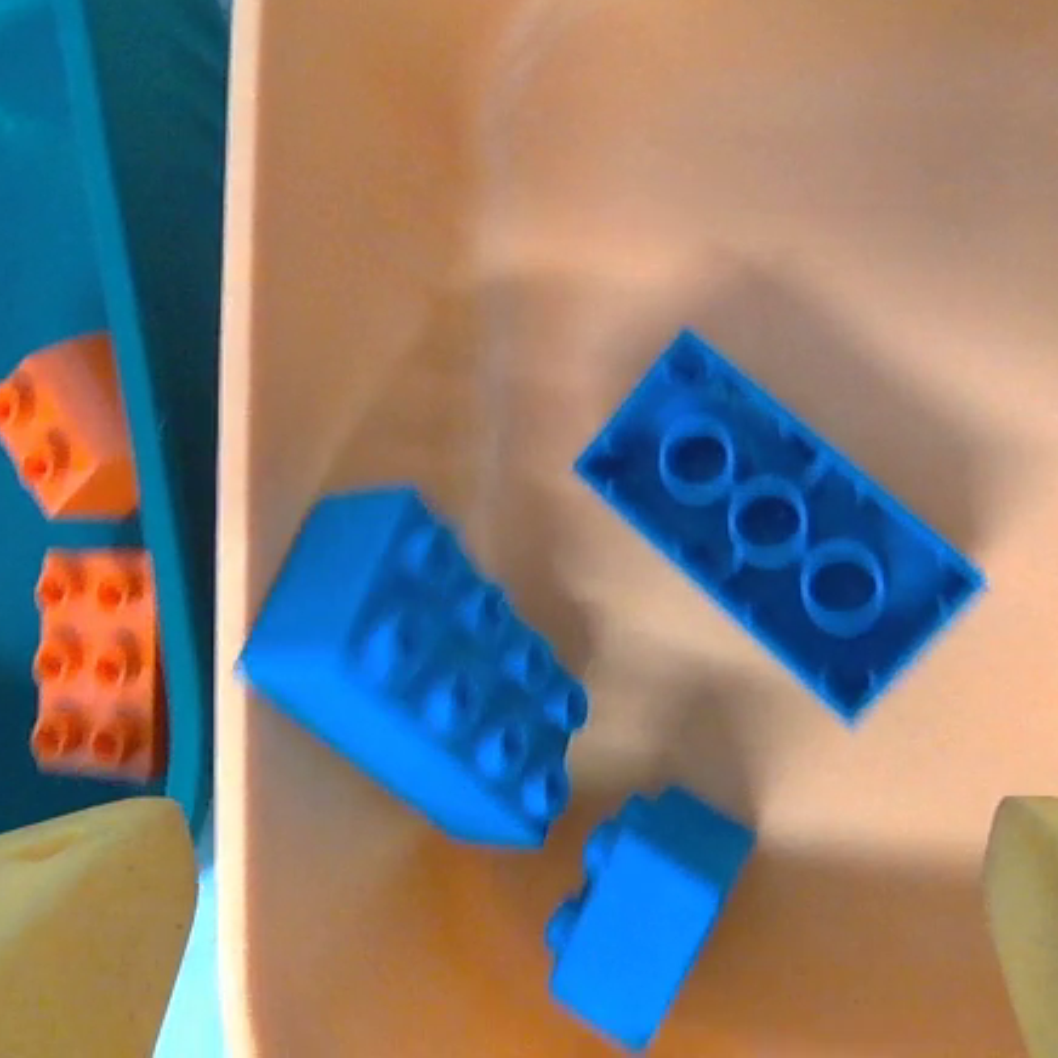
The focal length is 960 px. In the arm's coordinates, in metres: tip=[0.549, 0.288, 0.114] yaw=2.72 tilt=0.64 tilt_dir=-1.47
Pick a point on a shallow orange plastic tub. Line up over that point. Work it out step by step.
Shallow orange plastic tub: pixel (367, 185)
Where the gripper would land: (751, 717)
Error right in the image ~ -0.058 m
Error up in the image ~ 0.095 m
Image right, in the arm's axes = (cos(yaw), sin(yaw)) = (cos(2.72), sin(2.72)) = (-0.912, 0.409)
Image up, in the arm's axes = (-sin(yaw), cos(yaw)) = (-0.409, -0.912)
Move = error right * image right + error up * image up = -0.058 * (-0.912, 0.409) + 0.095 * (-0.409, -0.912) = (0.014, -0.110) m
Target = tip + move = (0.549, 0.288) + (0.014, -0.110) = (0.563, 0.178) m
Length of the move = sqrt(0.014**2 + (-0.110)**2) = 0.111 m
Lined up before the move (within 0.02 m)? 0.111 >= 0.02, so no
